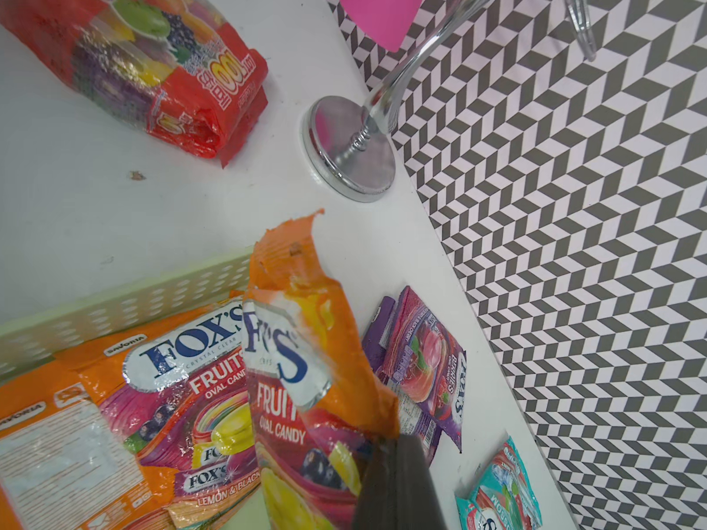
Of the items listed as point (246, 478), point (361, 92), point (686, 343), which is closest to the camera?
point (246, 478)

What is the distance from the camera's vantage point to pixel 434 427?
1.227ft

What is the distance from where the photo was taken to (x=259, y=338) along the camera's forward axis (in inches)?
5.09

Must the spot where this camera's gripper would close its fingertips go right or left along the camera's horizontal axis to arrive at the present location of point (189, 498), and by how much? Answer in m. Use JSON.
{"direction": "left", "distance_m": 0.123}

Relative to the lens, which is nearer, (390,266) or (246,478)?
(246,478)

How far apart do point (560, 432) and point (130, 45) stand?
0.745 metres

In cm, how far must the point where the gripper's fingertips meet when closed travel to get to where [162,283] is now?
18.7

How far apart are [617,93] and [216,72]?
0.428 meters

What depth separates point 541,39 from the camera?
13.63 inches

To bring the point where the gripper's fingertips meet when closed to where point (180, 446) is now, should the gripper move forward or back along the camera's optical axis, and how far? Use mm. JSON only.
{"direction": "forward", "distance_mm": 119}

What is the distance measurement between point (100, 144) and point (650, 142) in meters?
0.557

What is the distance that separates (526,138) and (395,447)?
1.415ft

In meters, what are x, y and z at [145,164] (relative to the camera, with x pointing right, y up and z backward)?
(-0.198, 0.089, -0.306)

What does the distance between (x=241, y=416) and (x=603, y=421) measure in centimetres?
54.7

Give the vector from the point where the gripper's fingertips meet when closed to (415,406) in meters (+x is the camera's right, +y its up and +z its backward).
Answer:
(0.070, -0.112, -0.266)

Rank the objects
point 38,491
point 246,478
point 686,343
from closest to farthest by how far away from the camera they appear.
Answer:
1. point 38,491
2. point 246,478
3. point 686,343

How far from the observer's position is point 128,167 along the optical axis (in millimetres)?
296

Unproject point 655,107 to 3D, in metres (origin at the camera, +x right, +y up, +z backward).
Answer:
(0.325, 0.160, -0.299)

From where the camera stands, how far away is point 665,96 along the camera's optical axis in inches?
11.53

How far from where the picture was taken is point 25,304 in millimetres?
231

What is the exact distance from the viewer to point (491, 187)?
0.435 m

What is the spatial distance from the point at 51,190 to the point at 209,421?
0.214m

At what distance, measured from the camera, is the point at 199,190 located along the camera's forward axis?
33.1 cm

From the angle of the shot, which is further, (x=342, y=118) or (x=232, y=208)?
(x=342, y=118)

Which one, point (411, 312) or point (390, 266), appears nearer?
point (411, 312)

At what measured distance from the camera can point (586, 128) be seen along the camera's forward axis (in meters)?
0.343

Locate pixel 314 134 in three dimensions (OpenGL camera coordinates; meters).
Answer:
(-0.050, 0.165, -0.416)
